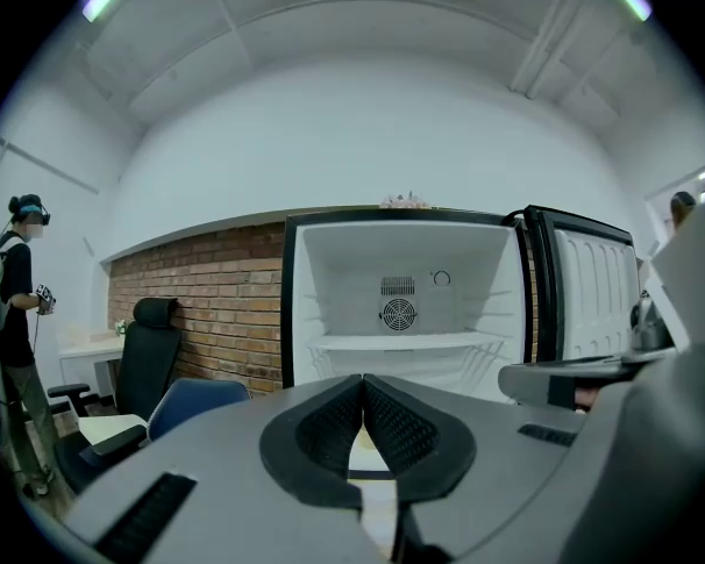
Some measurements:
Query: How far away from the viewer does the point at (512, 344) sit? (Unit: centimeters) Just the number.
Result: 24
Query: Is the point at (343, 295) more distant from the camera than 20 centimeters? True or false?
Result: True.
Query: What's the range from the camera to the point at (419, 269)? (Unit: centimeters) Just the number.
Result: 47
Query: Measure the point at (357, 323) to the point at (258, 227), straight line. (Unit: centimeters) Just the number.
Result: 69
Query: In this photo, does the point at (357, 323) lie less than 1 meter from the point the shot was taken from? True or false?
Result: True.
